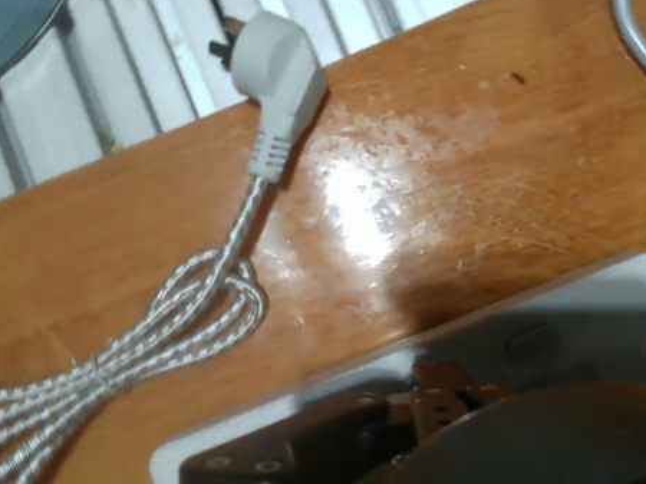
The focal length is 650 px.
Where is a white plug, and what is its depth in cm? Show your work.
Pixel: (277, 73)
Edge pixels: (267, 12), (291, 148)
Size in pixels = sqrt((291 - 267)^2 + (148 - 12)^2) = 138 px
Real size ≈ 5.5 cm
Depth = focal length * real size / size in pixels = 650 * 5.5 / 138 = 25.9 cm
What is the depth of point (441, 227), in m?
0.282
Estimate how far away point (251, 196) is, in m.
0.264
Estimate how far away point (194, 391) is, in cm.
28.8
